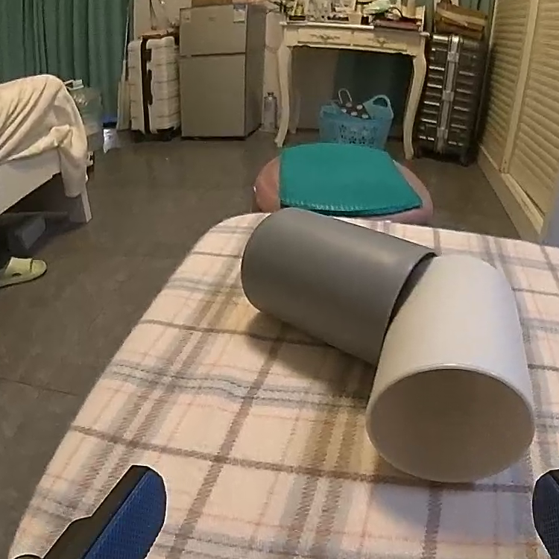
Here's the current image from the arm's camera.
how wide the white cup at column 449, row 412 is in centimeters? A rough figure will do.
6

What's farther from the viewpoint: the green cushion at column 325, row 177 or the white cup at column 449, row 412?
green cushion

